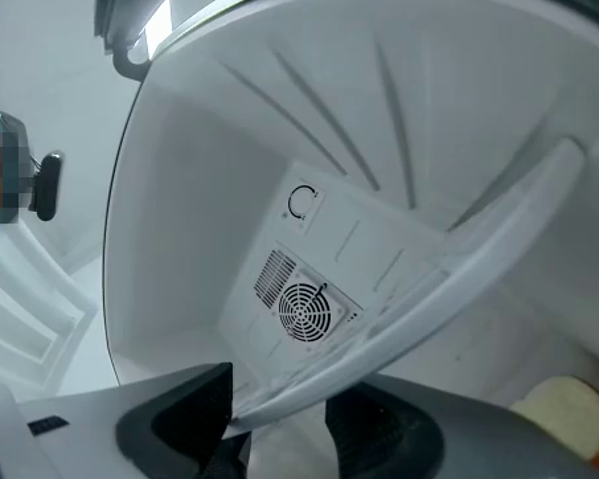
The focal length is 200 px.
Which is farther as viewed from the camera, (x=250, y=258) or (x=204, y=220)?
(x=250, y=258)

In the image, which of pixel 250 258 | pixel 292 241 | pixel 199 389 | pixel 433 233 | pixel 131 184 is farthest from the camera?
pixel 250 258

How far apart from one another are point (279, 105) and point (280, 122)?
0.032 metres

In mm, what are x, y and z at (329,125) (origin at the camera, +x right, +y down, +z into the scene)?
(18, -65, 108)

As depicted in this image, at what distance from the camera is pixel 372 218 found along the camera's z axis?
0.219m

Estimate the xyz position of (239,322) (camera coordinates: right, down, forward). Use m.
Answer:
(-0.104, 0.144, 0.320)

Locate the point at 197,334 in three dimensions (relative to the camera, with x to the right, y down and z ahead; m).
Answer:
(-0.185, 0.168, 0.307)

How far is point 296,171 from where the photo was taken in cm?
27.6

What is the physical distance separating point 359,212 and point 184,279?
0.807 feet

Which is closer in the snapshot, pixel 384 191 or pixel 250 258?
pixel 384 191

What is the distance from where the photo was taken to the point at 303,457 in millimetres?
190

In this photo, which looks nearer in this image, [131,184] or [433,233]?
[131,184]

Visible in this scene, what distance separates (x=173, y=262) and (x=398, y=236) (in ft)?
0.874

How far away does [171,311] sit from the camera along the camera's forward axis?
25.4 centimetres

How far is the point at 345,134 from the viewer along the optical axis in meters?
0.110

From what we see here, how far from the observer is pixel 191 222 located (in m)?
0.219

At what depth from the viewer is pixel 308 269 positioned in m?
0.258

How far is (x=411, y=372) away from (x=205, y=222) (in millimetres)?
301

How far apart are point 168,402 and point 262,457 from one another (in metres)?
0.275

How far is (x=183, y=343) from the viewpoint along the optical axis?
0.276 m

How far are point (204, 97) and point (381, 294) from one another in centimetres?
24.8

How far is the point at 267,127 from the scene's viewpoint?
0.564 feet

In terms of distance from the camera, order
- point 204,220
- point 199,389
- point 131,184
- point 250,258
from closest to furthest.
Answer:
point 199,389
point 131,184
point 204,220
point 250,258
